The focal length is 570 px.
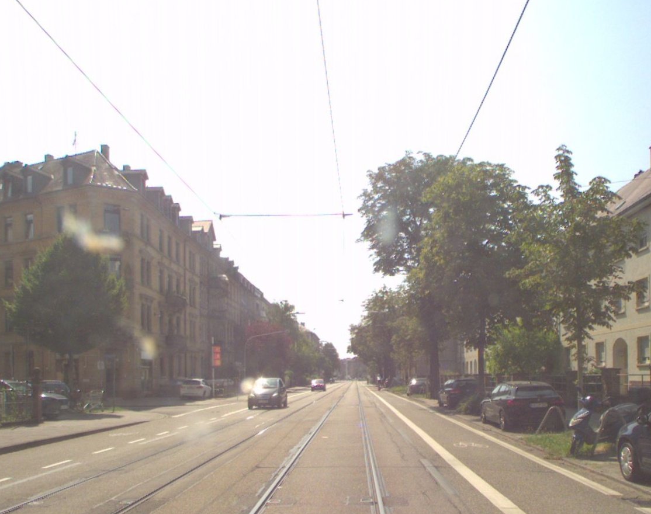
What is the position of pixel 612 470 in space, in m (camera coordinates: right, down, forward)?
(4.98, 3.60, 9.13)

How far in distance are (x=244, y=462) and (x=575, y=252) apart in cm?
807

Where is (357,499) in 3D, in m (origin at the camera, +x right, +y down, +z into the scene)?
(0.41, 3.01, 6.73)

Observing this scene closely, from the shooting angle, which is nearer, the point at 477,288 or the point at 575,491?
the point at 575,491

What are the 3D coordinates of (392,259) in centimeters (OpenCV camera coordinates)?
(408, 28, 3459)

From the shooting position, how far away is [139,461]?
10.3 m

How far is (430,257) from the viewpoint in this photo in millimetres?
24277

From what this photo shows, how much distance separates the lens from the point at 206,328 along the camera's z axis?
64028mm

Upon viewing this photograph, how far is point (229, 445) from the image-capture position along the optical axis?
1255 cm

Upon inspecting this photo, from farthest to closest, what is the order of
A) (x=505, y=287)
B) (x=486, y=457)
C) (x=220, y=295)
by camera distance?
(x=220, y=295), (x=505, y=287), (x=486, y=457)

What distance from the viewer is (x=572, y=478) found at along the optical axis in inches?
334

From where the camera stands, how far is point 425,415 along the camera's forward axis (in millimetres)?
22347

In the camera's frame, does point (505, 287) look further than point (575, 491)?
Yes

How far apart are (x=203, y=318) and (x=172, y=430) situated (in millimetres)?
47118

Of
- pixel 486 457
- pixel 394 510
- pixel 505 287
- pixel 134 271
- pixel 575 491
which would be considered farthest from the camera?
pixel 134 271

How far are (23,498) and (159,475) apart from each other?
1976 millimetres

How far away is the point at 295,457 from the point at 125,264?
36083 mm

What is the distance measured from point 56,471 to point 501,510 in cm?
759

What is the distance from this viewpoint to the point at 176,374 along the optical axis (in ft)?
172

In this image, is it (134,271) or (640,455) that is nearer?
(640,455)

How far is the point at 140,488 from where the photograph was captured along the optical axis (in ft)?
25.3

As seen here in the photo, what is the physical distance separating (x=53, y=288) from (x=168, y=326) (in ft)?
79.3

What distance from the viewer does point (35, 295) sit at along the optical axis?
27.2 m
